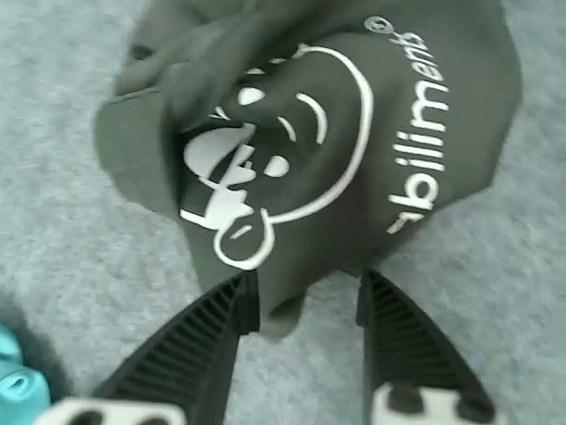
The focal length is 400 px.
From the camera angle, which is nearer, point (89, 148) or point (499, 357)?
point (499, 357)

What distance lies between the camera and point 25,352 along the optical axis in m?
0.26

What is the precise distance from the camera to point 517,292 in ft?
0.65

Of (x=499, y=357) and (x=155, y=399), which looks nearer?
(x=155, y=399)

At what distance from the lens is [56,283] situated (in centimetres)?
25.3

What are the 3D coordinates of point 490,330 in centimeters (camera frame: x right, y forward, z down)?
(10.5, 20.1, 5.9)

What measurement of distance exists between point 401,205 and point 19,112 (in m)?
0.25

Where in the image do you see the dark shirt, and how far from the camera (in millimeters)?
(354,133), 150 millimeters

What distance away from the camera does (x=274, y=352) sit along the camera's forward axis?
8.85 inches

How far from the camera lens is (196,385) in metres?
0.08

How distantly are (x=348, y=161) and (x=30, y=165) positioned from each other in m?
0.21

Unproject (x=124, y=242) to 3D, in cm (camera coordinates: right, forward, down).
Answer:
(-9.5, 24.3, 1.7)

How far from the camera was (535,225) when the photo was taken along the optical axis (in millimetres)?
196

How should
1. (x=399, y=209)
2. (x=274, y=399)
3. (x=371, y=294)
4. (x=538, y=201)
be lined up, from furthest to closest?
1. (x=274, y=399)
2. (x=538, y=201)
3. (x=399, y=209)
4. (x=371, y=294)

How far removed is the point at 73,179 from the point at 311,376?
186mm

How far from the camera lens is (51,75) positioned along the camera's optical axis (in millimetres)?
253

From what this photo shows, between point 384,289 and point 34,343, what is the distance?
24.3 centimetres

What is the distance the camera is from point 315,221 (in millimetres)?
152
